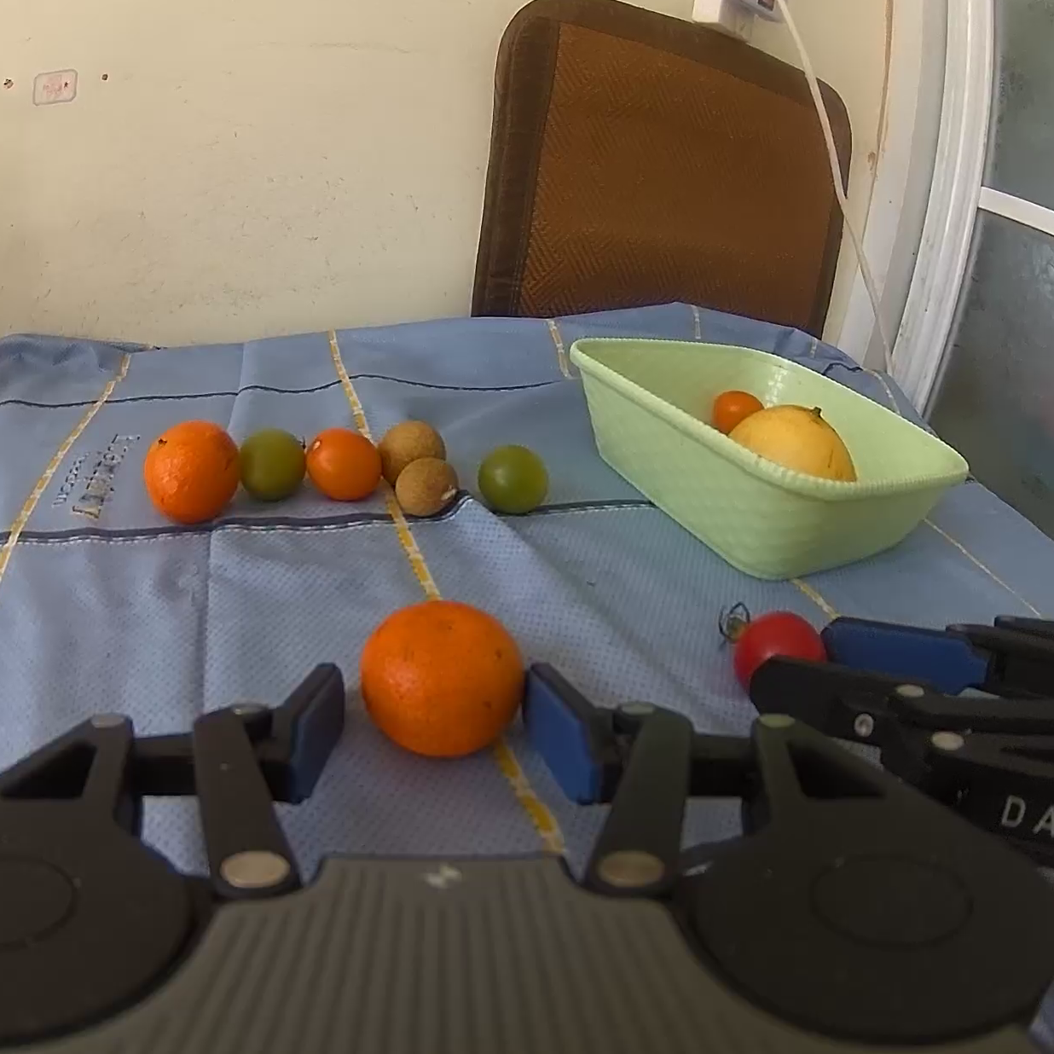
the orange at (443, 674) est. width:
3.8 centimetres
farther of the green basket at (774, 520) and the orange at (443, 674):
the green basket
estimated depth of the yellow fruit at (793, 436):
22.2 centimetres
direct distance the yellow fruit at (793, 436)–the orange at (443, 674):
17.7 centimetres
